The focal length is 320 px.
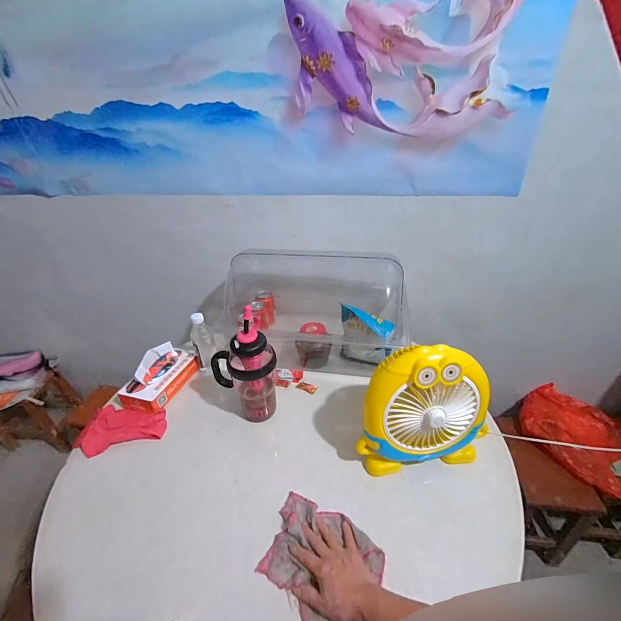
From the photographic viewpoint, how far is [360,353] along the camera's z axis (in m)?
0.927

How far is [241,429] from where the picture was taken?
0.791m

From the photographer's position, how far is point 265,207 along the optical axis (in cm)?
102.3

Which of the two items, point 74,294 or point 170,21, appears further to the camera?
point 74,294

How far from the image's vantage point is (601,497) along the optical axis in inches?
37.18

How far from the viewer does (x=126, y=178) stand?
41.84 inches

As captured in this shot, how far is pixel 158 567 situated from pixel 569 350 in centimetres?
134.4

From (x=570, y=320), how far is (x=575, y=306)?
59mm

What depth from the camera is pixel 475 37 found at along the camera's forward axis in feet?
2.617

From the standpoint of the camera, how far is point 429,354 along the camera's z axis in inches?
22.84

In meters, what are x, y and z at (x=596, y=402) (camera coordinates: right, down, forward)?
(0.996, 0.320, 1.129)

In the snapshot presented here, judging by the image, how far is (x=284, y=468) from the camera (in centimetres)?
70.3

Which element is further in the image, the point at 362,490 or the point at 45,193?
the point at 45,193

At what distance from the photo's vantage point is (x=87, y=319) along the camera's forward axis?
4.684ft

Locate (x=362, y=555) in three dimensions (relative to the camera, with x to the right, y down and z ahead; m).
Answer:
(0.088, 0.411, 0.544)

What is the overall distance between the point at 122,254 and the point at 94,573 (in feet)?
3.448

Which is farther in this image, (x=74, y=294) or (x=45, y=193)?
(x=74, y=294)

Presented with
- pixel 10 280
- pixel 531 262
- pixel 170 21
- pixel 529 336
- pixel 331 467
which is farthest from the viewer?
pixel 10 280

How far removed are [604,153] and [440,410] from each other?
82.6 centimetres

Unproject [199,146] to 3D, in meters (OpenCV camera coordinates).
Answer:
(-0.324, -0.477, 0.944)

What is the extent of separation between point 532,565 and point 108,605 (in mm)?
1334

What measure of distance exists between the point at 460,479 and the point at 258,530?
40.9cm

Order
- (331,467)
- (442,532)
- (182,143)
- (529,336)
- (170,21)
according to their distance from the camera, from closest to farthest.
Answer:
(442,532) < (331,467) < (170,21) < (182,143) < (529,336)
